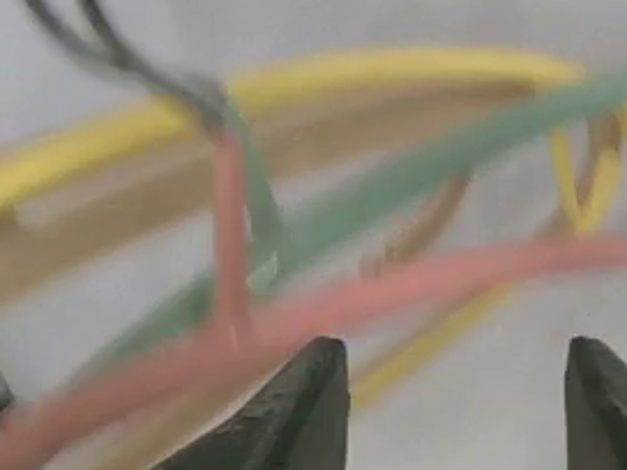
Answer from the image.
Operator: I'd like the distance from the camera to the point at 360,452. Use centimeters.
Robot: Roughly 67.9 centimeters
Operator: Estimate how far from the lens the point at 439,399 is. Use centimeters.
Robot: Roughly 60.7 centimeters
Operator: i need the depth for the point at 146,289
Use centimeters.
Robot: Roughly 71.8 centimeters
Operator: Which of the two, the point at 300,374 or the point at 411,408, is further from the camera?
Robot: The point at 411,408
Operator: From the camera, how far is the point at 137,316, in centimeters?
Robot: Roughly 74.4 centimeters
